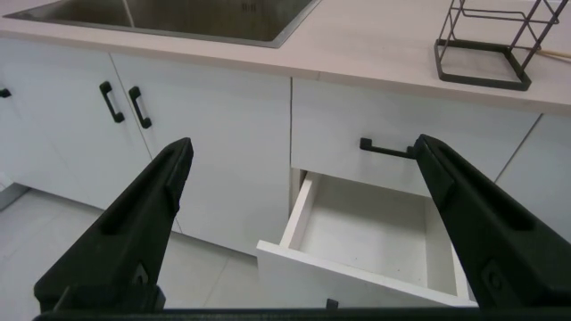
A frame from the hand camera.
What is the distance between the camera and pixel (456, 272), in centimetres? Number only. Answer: 50.9
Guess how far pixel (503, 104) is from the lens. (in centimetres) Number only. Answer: 40.9
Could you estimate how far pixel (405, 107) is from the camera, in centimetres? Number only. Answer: 46.9
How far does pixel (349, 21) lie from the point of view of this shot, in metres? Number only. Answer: 0.671
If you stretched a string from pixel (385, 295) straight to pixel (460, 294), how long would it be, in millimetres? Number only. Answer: 135
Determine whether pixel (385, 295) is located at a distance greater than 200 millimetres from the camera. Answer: Yes
